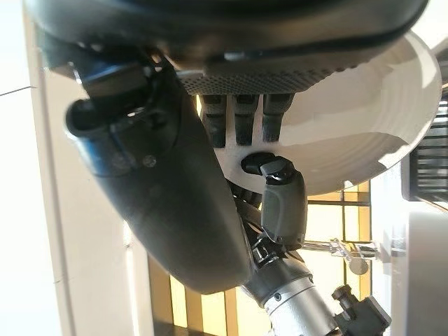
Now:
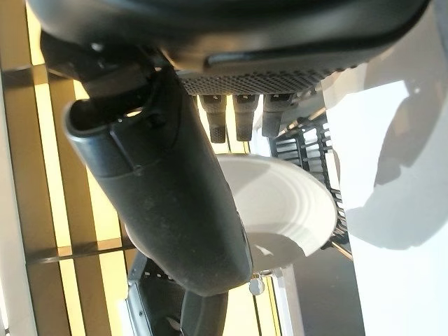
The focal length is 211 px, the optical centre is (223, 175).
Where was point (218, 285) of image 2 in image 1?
on the gripper
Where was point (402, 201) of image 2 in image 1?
out of view
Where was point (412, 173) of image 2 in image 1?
out of view
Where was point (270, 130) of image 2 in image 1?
moved
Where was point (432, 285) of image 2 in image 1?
out of view
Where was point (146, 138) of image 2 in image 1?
on the gripper
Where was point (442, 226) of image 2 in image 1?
out of view
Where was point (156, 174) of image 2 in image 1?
on the gripper
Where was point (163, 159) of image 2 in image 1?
on the gripper
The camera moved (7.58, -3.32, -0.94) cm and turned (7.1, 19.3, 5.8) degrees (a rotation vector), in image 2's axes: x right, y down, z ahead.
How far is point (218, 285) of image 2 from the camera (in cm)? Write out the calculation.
In image 1: it moves with the camera, so can't triangulate
Depth ≈ 8.7 cm
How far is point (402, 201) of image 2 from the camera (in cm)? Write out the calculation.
In image 1: out of view, so can't triangulate
Depth ≈ 10.7 cm
